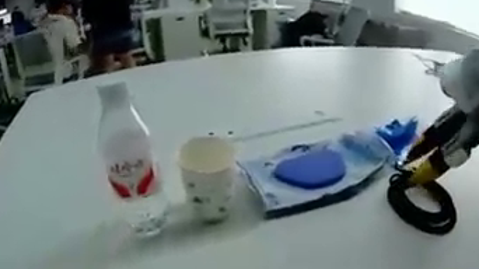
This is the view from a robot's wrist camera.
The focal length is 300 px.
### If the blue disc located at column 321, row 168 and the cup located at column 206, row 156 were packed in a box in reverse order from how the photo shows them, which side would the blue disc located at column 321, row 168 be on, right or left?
left

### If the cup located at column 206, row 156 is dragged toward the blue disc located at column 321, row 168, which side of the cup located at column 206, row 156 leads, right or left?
right

